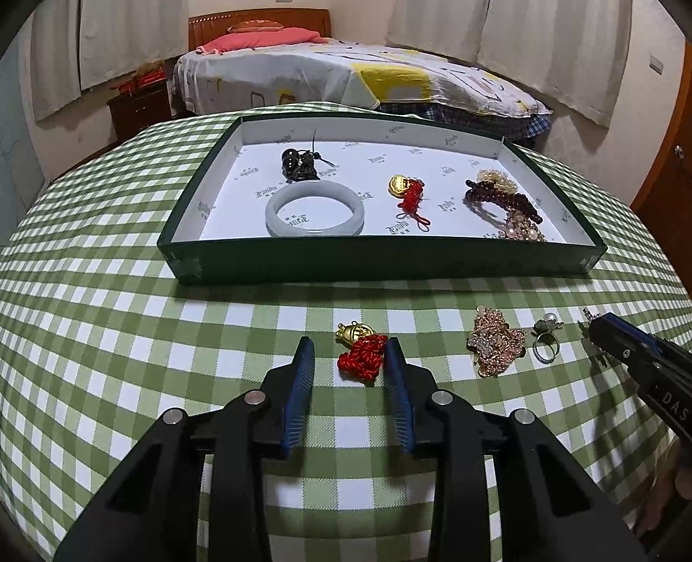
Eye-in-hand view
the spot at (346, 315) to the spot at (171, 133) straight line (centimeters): 38.0
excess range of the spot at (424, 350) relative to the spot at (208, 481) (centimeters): 4.9
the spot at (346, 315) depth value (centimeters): 14.0
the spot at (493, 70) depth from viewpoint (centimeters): 109.3
